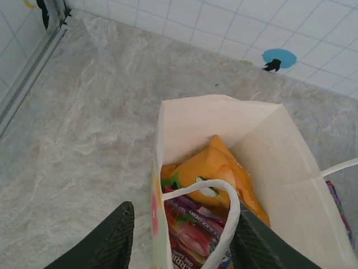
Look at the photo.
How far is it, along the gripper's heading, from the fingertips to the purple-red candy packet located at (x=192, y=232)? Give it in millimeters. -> 130 mm
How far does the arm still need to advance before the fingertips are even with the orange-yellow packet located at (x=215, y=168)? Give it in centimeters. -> 15.9 cm
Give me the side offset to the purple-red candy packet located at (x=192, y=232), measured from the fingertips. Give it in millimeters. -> 17 mm right
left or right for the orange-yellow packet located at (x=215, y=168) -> right
